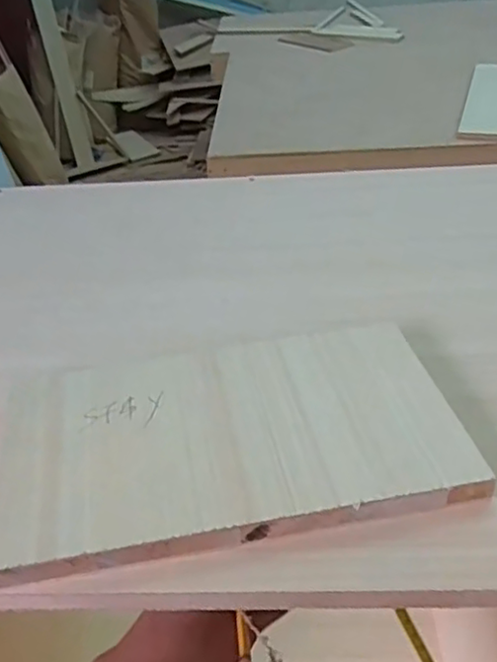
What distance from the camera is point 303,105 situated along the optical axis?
232.5 cm

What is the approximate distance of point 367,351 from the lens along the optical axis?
0.486 meters

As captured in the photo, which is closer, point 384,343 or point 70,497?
point 70,497

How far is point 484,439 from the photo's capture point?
1.382 feet

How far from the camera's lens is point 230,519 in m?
0.365

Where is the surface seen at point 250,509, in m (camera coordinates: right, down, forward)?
(0.001, 0.102, 0.369)

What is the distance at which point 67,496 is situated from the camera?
0.387 metres

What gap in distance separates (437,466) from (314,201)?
1.402 feet

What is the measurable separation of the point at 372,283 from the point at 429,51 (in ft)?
7.402

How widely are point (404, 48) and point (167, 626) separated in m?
2.639

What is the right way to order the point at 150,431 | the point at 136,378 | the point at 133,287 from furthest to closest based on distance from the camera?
the point at 133,287, the point at 136,378, the point at 150,431

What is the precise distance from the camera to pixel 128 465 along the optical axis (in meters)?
0.406

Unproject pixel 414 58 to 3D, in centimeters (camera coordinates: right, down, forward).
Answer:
(61.8, -101.2, 251.1)

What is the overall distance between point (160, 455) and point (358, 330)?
19.2 cm

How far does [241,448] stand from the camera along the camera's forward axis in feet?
1.348

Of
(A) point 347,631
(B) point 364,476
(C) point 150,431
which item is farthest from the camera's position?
(A) point 347,631

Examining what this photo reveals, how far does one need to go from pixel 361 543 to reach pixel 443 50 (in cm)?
256.9

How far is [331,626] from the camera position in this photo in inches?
35.23

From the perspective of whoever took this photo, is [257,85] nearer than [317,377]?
No

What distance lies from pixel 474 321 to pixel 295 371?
6.51 inches

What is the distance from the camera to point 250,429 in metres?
0.423

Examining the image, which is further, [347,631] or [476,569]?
[347,631]

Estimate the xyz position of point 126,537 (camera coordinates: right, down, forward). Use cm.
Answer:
(-6.8, 11.6, 36.3)
